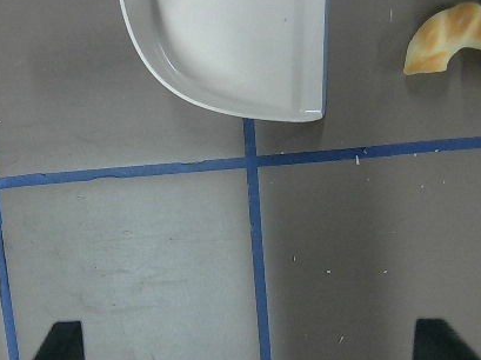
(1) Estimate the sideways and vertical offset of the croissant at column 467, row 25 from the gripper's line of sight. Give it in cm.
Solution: right 18.4 and up 11.0
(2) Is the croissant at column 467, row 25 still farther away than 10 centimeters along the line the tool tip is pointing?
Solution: yes
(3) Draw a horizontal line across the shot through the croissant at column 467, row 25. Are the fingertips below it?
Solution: yes
